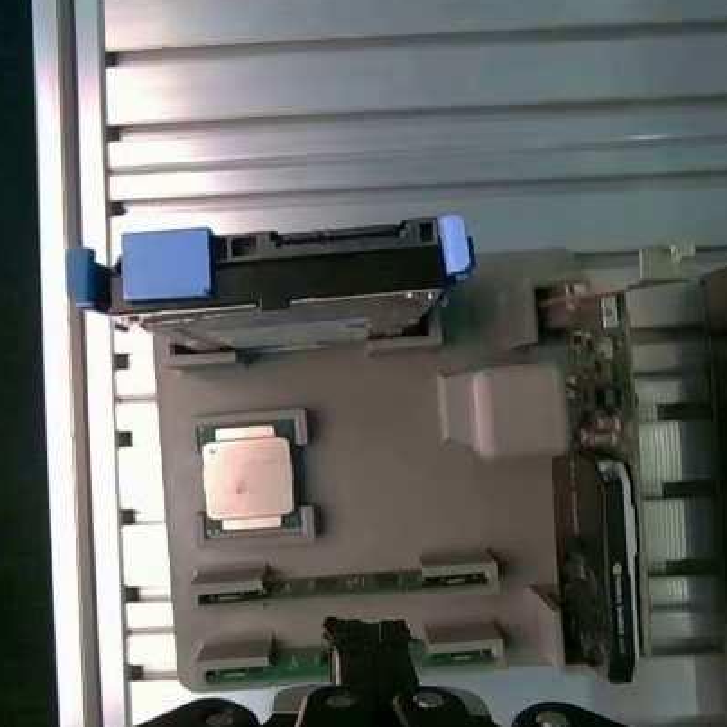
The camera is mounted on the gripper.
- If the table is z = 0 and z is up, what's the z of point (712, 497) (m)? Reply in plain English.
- It's 0.000 m up.
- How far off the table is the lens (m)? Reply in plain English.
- The camera is at 0.365 m.
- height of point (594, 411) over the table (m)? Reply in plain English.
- Its height is 0.068 m.
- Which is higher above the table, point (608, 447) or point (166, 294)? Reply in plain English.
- It's point (166, 294).
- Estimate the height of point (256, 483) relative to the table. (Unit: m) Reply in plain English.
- It's 0.023 m up.
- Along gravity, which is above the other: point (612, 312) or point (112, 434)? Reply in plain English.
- It's point (612, 312).
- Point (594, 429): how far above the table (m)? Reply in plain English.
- Its height is 0.069 m.
